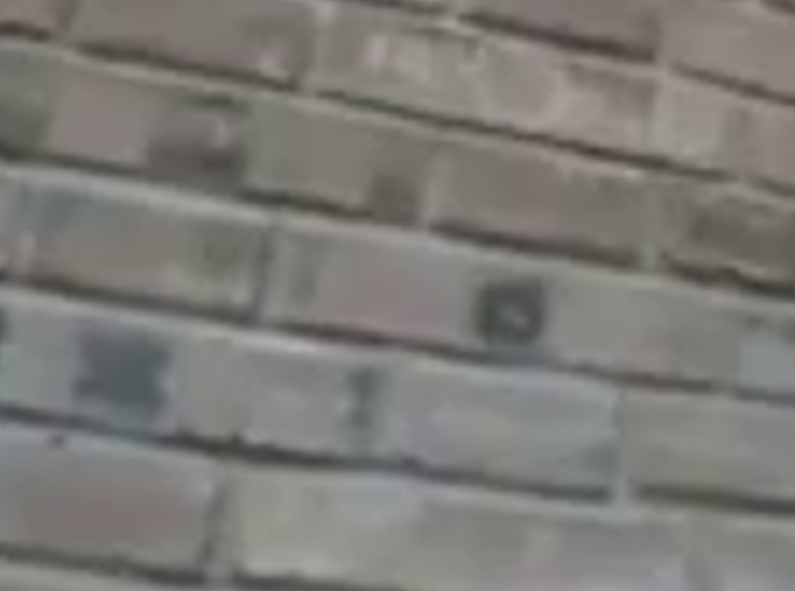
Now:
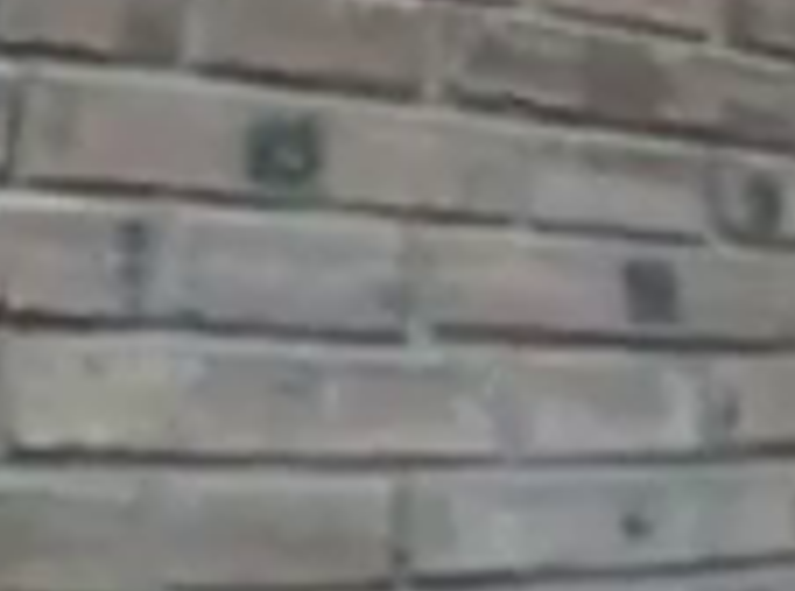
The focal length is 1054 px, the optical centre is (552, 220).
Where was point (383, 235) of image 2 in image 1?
[597, 396]
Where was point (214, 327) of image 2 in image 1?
[433, 473]
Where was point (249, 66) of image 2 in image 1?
[482, 229]
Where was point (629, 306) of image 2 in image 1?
out of view
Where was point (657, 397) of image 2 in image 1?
out of view
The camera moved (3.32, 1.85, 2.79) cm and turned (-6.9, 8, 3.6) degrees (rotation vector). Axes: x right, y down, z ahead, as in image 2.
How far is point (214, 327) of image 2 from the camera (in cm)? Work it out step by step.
Match in image 1: (433, 473)
Lens distortion: too large to triangulate
Estimated depth ≈ 45.2 cm
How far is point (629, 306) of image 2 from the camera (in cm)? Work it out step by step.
Match in image 1: out of view, so can't triangulate
Estimated depth ≈ 54.5 cm
